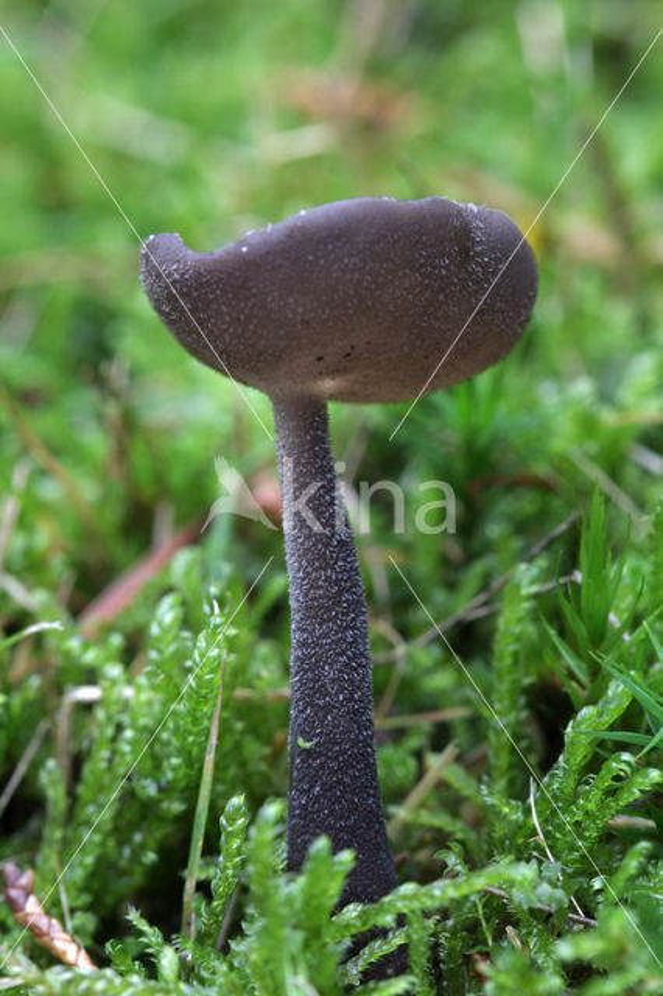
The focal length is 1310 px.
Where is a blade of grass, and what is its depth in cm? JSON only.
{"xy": [203, 811], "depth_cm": 9.4}
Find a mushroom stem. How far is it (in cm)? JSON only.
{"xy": [326, 663], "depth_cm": 9.1}
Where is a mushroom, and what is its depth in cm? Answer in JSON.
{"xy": [304, 360], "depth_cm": 8.6}
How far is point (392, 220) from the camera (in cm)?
8.0
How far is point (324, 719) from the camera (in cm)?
9.1
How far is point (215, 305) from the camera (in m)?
0.082
